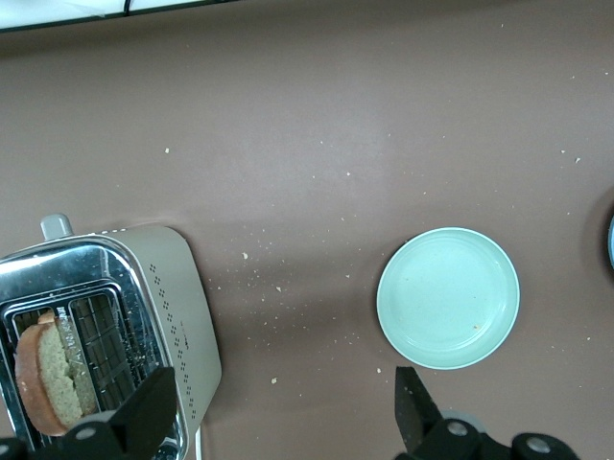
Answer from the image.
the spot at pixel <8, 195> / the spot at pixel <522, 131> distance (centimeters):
71.3
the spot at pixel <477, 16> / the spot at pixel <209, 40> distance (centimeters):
36.3
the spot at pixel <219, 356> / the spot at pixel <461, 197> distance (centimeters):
41.1
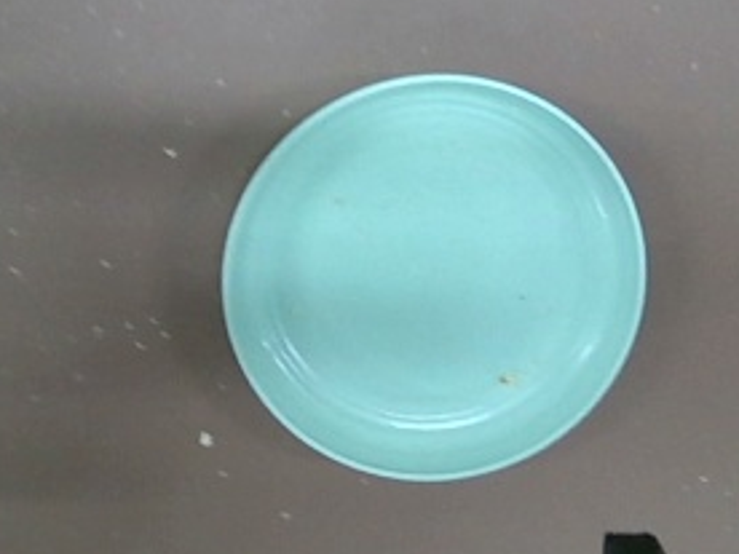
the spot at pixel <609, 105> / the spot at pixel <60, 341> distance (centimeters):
29.0
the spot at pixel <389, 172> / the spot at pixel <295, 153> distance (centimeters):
4.6
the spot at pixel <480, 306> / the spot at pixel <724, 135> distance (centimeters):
14.6
